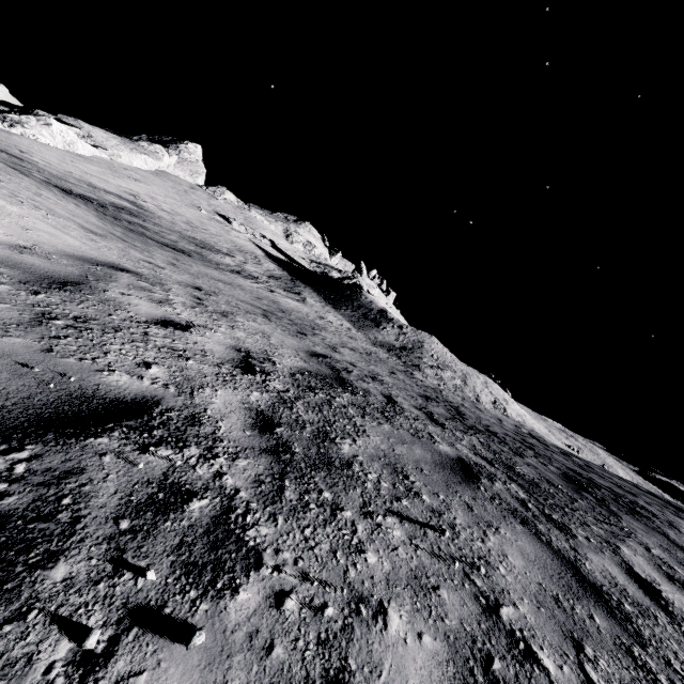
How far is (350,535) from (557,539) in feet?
8.97

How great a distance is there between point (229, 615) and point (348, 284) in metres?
34.0

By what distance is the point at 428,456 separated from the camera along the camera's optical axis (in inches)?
167

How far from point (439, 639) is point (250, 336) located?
4918 mm

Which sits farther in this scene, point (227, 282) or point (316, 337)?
point (227, 282)

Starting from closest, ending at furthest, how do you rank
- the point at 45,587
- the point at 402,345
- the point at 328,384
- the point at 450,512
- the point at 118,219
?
the point at 45,587 → the point at 450,512 → the point at 328,384 → the point at 118,219 → the point at 402,345

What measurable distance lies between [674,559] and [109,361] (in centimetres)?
720

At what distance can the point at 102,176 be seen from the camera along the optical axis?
23.4 meters

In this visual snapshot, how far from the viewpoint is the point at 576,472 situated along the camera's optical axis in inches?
319

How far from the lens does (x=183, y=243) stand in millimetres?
19406

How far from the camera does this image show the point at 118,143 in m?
32.9

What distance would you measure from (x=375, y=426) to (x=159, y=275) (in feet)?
16.7

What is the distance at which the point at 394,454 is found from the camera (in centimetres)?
380

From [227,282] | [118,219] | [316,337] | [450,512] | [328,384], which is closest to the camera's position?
[450,512]

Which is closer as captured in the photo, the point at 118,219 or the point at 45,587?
the point at 45,587

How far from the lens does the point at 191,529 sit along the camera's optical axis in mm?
1646

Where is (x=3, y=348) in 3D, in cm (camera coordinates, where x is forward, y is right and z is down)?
(219, -216, 4)

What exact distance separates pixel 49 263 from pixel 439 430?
615cm

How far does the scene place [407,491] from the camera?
307 cm

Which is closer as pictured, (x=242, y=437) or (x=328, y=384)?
(x=242, y=437)

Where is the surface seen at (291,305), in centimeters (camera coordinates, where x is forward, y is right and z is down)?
(1789, -266, -193)

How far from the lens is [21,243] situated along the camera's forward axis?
418 cm

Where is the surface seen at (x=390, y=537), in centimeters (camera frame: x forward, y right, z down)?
(229, 33, 131)
